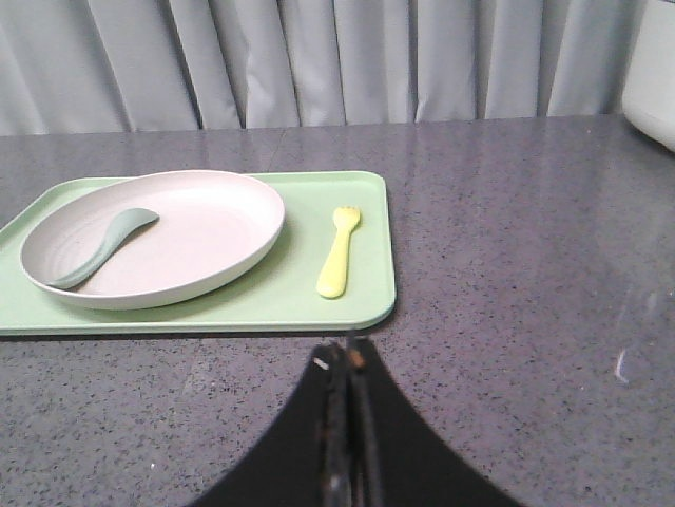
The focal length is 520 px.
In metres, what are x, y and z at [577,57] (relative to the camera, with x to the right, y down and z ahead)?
(0.331, -0.250, 0.713)

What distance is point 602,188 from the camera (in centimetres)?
55.1

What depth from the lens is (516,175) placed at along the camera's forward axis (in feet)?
1.931

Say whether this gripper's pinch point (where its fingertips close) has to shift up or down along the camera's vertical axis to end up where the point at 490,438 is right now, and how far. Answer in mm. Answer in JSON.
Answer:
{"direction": "down", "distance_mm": 79}

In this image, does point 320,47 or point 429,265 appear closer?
point 429,265

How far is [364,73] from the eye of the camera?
0.742m

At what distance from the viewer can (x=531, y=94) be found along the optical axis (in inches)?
29.55

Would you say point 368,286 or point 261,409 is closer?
point 261,409

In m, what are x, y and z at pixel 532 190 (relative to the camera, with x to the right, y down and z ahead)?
(0.210, -0.054, 0.555)

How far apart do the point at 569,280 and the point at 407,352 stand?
0.155 m

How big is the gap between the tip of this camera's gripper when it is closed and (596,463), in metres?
0.227

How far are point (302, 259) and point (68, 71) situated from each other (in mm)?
533

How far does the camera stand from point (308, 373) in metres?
0.097

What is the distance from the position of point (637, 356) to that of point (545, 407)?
0.269 ft

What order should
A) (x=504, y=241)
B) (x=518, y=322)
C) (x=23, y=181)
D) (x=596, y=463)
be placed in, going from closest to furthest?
(x=596, y=463)
(x=518, y=322)
(x=504, y=241)
(x=23, y=181)

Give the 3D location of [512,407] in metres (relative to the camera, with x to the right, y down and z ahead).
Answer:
(0.106, 0.099, 0.312)

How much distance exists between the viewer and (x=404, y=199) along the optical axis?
1.827ft

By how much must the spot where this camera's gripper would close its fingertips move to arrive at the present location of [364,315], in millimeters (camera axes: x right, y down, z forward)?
(20, 23, 270)

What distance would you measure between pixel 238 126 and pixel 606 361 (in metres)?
0.613

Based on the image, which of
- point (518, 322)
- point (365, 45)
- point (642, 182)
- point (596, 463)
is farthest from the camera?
point (365, 45)

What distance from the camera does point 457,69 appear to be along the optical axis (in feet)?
2.408

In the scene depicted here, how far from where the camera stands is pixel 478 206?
0.531 metres

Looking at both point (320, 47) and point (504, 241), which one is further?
point (320, 47)

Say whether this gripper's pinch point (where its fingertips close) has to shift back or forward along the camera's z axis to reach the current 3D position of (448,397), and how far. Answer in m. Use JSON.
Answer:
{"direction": "forward", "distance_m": 0.203}

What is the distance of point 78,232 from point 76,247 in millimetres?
21

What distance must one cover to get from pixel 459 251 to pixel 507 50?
0.390 meters

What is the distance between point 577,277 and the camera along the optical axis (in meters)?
0.418
